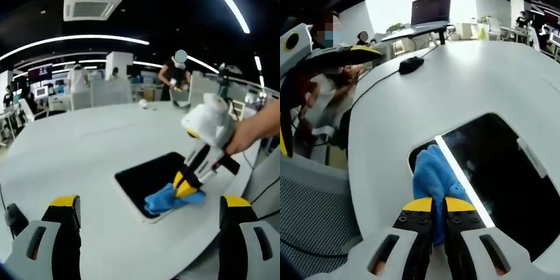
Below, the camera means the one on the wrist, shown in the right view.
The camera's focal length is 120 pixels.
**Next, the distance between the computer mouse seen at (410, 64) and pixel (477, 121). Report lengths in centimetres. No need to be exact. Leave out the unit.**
28

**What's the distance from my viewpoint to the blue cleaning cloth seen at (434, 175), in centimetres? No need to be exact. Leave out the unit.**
12

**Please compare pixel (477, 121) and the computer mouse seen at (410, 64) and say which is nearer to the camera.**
pixel (477, 121)

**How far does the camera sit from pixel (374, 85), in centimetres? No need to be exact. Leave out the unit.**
35

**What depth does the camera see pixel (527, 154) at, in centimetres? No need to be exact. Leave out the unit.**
12

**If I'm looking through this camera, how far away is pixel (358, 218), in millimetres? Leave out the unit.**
138

